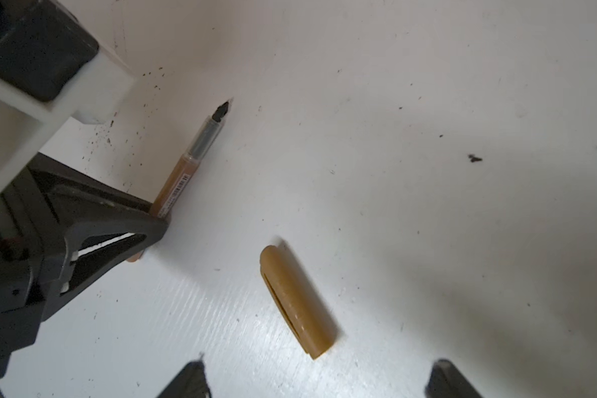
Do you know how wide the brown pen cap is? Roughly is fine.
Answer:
20 mm
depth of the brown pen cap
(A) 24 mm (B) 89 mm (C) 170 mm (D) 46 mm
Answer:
(C) 170 mm
